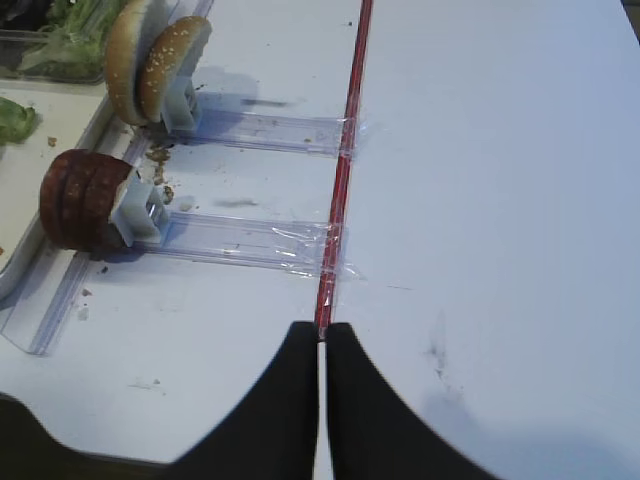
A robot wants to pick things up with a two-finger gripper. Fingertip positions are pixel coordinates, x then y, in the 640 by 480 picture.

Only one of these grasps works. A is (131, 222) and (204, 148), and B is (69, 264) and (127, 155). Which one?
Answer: B

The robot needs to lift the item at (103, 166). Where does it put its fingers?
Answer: [[30, 246], [167, 179]]

